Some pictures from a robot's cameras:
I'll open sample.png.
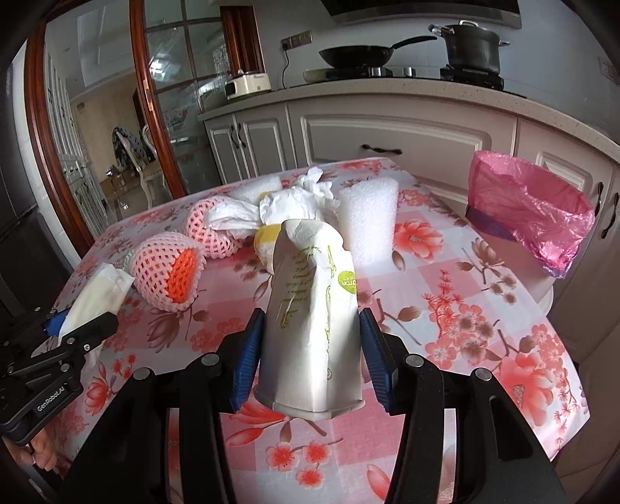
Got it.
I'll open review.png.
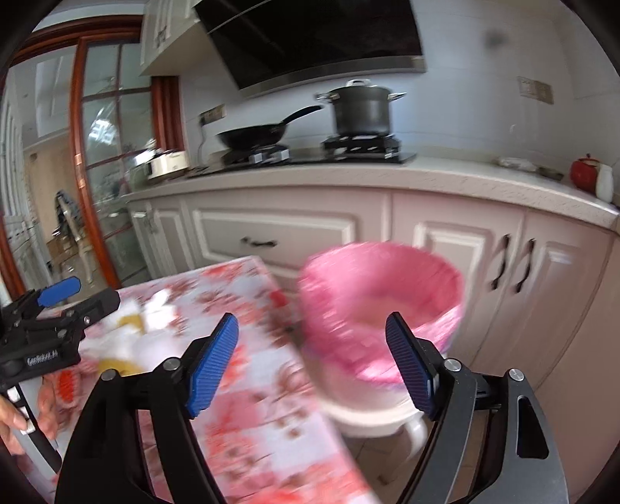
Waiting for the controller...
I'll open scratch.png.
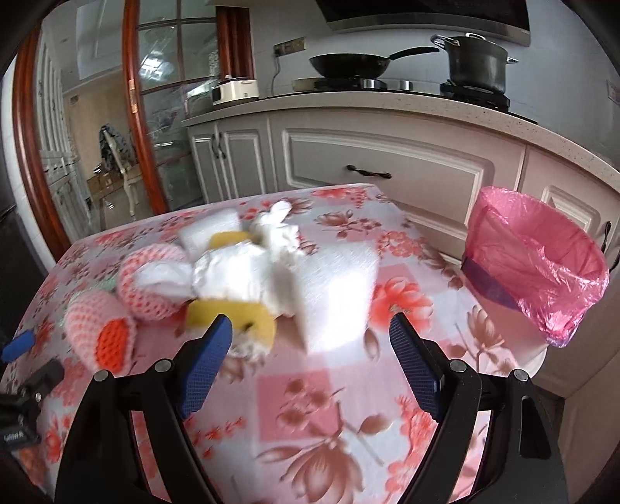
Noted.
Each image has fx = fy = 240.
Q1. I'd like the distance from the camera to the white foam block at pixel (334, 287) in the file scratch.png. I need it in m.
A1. 0.148 m

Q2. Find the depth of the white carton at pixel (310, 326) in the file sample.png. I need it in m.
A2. 0.090 m

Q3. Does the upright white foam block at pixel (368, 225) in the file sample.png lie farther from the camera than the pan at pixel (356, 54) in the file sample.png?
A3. nope

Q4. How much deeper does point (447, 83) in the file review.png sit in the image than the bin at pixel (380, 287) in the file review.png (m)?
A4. 0.189 m

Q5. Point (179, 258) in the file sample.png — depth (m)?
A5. 0.203 m

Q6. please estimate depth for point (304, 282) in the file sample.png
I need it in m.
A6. 0.101 m

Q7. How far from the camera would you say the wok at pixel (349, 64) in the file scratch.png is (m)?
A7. 0.597 m

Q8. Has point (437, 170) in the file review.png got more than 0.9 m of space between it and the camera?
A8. nope

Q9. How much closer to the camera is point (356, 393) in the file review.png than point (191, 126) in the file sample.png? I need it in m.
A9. 0.995 m

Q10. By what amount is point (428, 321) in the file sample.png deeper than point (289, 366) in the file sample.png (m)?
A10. 0.101 m

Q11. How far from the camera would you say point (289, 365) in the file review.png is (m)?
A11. 0.281 m

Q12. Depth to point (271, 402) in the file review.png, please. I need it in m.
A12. 0.232 m

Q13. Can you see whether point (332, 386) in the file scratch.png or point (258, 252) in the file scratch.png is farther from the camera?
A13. point (258, 252) in the file scratch.png

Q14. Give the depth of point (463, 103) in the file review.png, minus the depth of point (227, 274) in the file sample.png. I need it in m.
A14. 0.379 m

